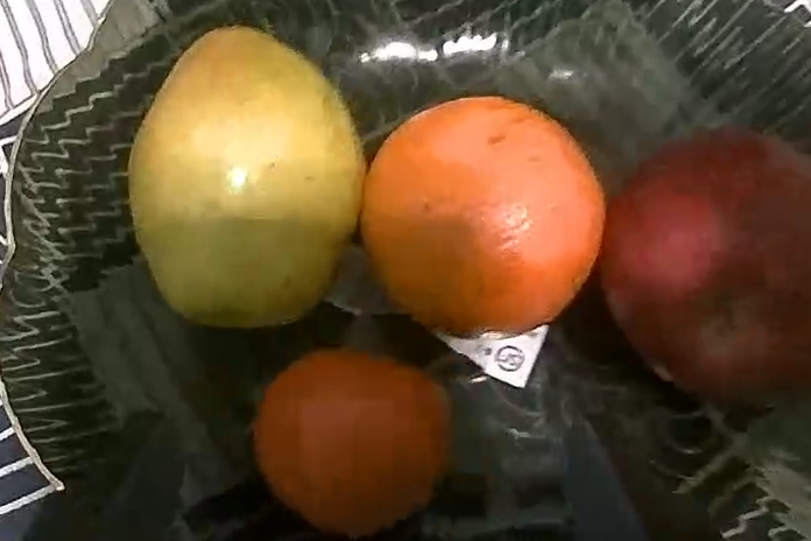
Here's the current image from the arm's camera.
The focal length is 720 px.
If you flipped this picture across its vertical axis, on which side of the orange fruit at (481, 203) would the red apple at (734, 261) be: right or left? left
To slide the red apple to the nearest side edge of the photo, which way should it move, right or left? right
